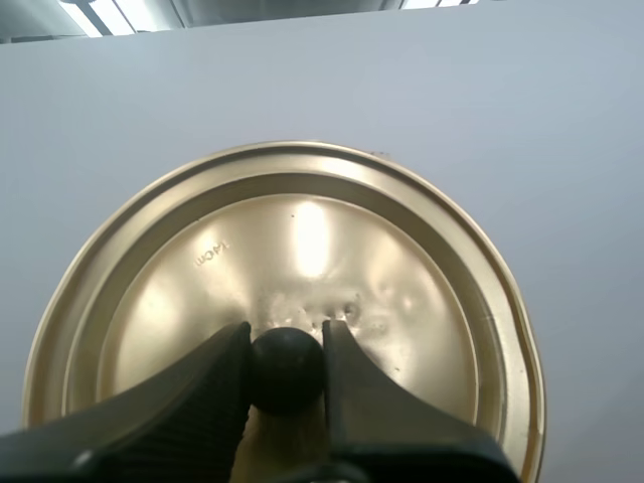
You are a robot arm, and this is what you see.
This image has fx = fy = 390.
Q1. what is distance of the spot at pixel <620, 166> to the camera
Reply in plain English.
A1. 43.5 cm, roughly.

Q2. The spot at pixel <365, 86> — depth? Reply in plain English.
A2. Roughly 43.1 cm from the viewpoint.

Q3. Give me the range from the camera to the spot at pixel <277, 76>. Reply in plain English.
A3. The depth is 42.6 cm.

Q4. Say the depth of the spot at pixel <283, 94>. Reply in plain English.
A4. Somewhere near 42.3 cm.

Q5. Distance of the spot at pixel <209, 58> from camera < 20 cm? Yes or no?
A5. no

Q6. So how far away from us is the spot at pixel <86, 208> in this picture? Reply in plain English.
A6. It's roughly 39.5 cm from the lens.

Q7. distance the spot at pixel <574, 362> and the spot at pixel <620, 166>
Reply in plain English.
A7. approx 22.5 cm

